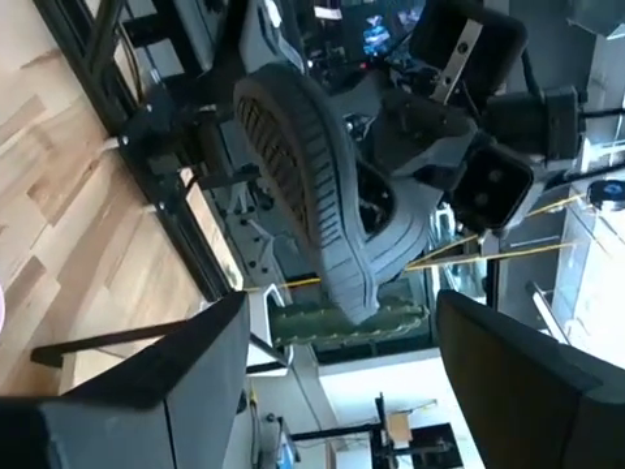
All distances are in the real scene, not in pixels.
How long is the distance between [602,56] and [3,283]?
12.089 feet

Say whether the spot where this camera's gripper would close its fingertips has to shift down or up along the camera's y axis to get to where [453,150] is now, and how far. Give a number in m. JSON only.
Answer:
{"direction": "up", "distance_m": 0.070}

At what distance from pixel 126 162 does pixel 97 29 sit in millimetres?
165

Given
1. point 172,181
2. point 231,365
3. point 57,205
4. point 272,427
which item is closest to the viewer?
point 231,365

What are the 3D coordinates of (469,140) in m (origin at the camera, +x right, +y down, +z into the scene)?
(0.095, -0.057, 0.255)

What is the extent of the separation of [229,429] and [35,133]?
0.445 metres

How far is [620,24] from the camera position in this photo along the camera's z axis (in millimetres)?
2528

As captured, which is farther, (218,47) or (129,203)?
(218,47)

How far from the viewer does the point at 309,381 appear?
14.655 feet

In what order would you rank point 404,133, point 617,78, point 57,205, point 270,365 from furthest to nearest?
point 617,78, point 270,365, point 57,205, point 404,133

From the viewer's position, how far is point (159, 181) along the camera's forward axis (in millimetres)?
608

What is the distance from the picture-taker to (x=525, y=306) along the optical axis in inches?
160.71

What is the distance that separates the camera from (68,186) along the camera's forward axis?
0.452 m

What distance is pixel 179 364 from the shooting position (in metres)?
0.066

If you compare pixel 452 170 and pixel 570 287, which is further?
pixel 570 287

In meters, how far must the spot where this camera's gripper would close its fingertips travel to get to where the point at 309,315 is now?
0.538

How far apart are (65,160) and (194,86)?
1.297 feet

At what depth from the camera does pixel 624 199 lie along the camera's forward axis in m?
3.000

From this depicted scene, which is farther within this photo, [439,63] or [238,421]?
[238,421]

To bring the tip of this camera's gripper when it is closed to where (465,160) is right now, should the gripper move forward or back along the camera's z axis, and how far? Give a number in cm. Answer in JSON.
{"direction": "forward", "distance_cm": 16.5}

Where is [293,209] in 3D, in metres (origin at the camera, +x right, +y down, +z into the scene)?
(-0.007, -0.009, 0.158)

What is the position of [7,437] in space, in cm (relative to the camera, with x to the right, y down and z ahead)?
(-2.6, 1.7, 3.5)

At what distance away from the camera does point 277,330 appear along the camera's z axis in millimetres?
640

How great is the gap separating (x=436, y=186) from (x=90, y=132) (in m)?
0.436

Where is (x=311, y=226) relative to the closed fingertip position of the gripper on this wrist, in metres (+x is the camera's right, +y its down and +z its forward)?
(-0.010, -0.022, 0.047)

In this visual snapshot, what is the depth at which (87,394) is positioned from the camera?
0.186 feet

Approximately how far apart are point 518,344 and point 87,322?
0.461 meters
